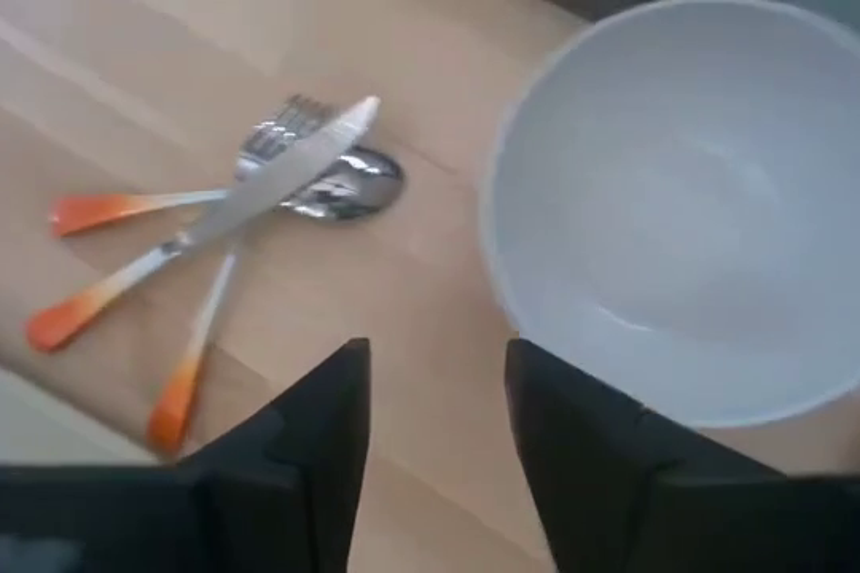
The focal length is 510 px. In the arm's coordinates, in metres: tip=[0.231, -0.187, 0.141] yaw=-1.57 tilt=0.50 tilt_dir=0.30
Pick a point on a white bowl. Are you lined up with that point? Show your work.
White bowl: pixel (695, 207)
Spot straight below the gripper: (459, 353)
Offset right in the picture ~ 0.113 m
Offset up in the picture ~ 0.069 m
Picture right, in the arm's axes = (cos(yaw), sin(yaw)) = (cos(-1.57), sin(-1.57)) = (0.001, -1.000)
Picture up, in the arm's axes = (-sin(yaw), cos(yaw)) = (1.000, 0.001)
Move = offset right * picture right + offset up * picture up = 0.113 * (0.001, -1.000) + 0.069 * (1.000, 0.001) = (0.069, -0.113) m
New position = tip + move = (0.231, -0.187) + (0.069, -0.113) = (0.300, -0.300) m
Length of the move = sqrt(0.069**2 + (-0.113)**2) = 0.132 m
Lined up (within 0.02 m)? 0.132 >= 0.02, so no
